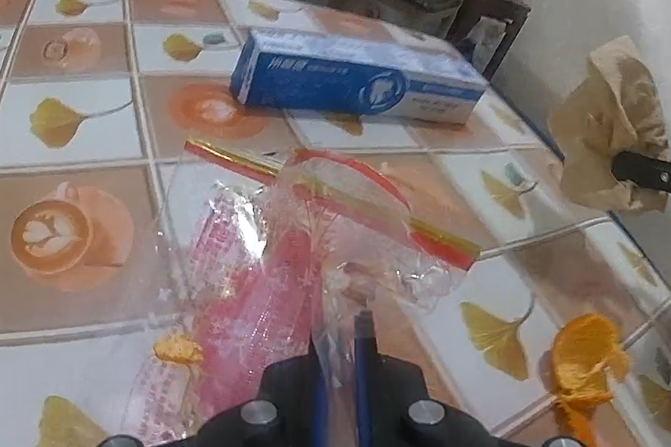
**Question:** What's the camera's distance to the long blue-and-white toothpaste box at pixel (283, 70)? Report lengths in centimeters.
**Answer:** 28.7 centimeters

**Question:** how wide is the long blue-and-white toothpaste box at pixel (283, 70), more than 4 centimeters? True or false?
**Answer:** true

